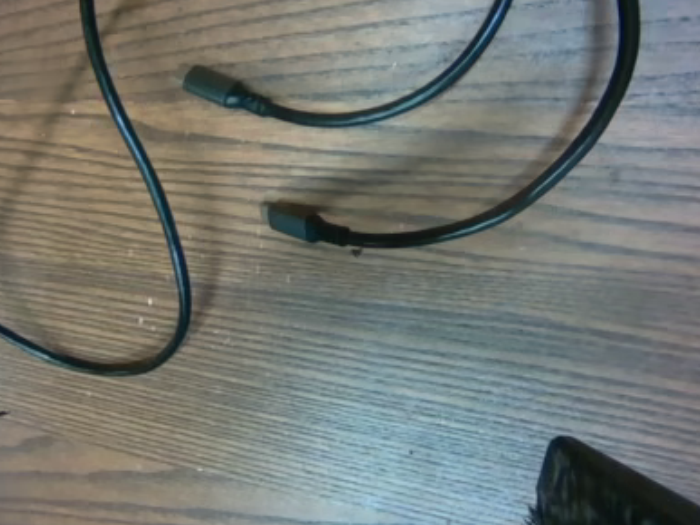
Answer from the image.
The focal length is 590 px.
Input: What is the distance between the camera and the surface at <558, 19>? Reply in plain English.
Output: The depth is 7.6 in.
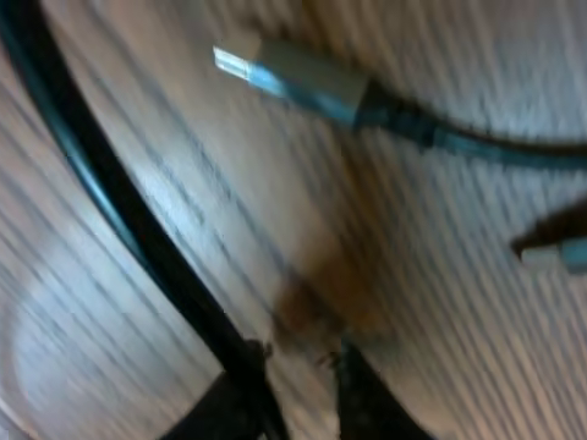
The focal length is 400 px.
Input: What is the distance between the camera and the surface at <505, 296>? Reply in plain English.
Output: The depth is 3.6 in.
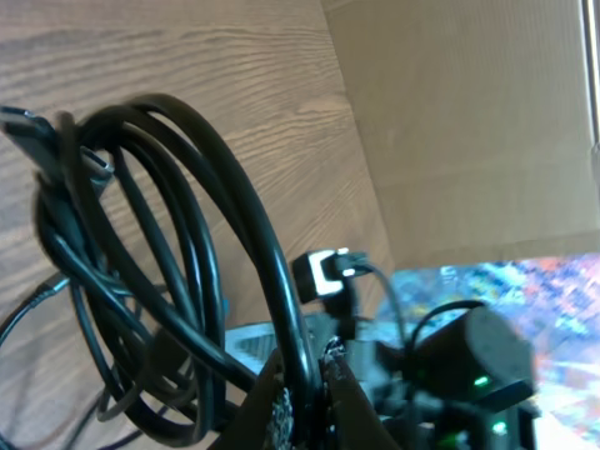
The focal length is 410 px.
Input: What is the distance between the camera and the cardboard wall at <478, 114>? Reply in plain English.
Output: The depth is 30.6 in.
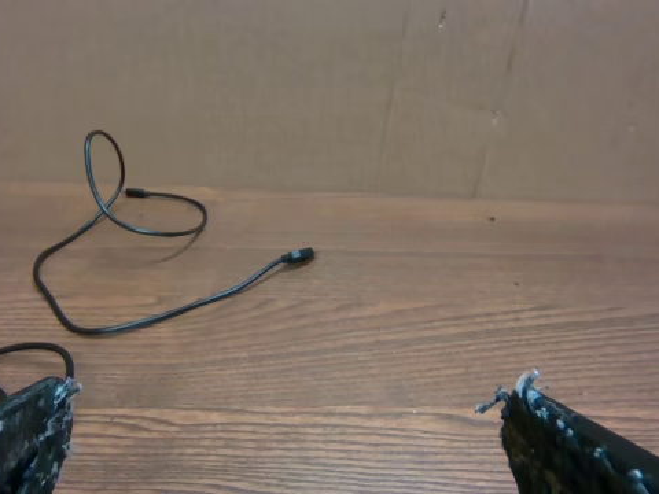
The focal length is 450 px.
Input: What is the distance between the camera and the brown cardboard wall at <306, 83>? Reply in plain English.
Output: The depth is 22.1 in.
